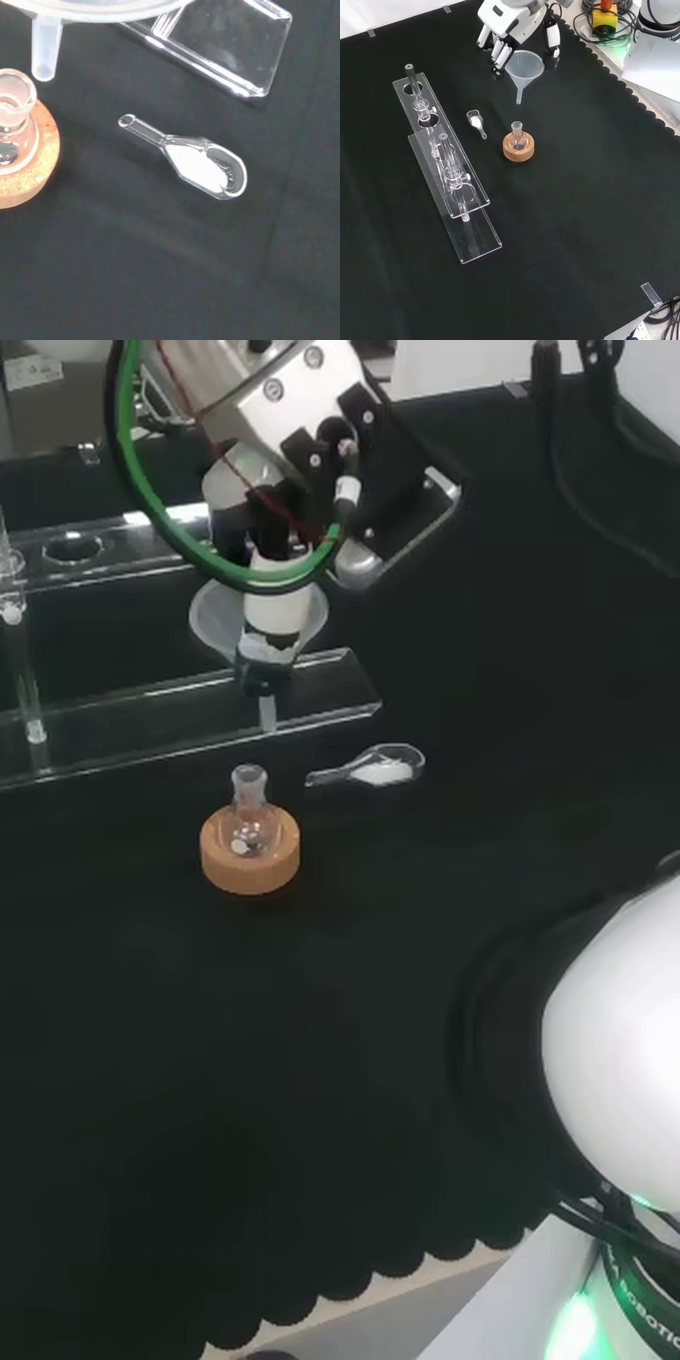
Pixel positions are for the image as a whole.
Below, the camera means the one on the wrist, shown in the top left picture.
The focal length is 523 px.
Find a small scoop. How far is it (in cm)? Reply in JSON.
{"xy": [193, 163], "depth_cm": 39.6}
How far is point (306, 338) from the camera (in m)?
0.400
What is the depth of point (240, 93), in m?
0.444
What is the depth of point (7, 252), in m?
0.344
